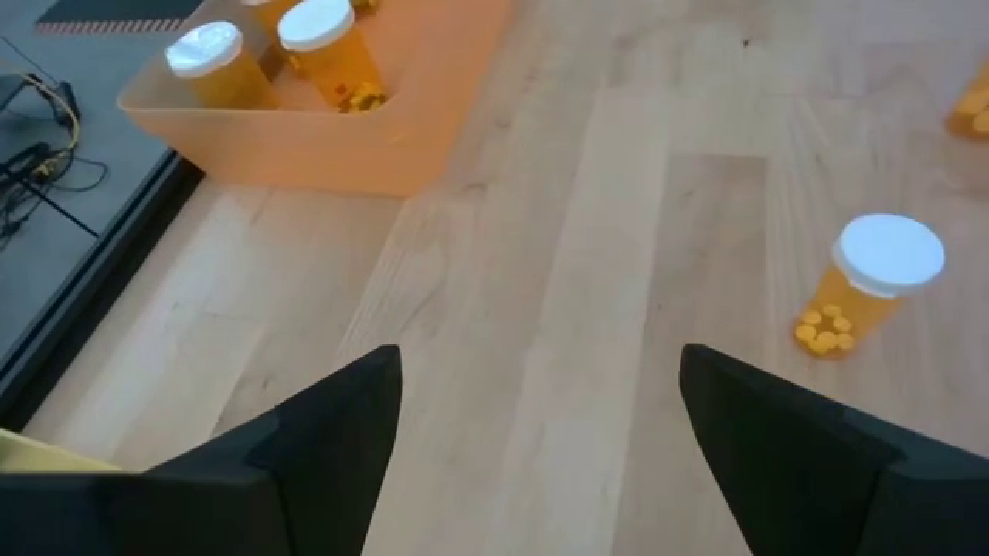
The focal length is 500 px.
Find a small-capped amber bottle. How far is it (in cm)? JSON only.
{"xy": [887, 252], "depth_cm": 14.8}
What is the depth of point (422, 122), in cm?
25.6
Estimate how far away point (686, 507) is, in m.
0.178
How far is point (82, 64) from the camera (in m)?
2.434
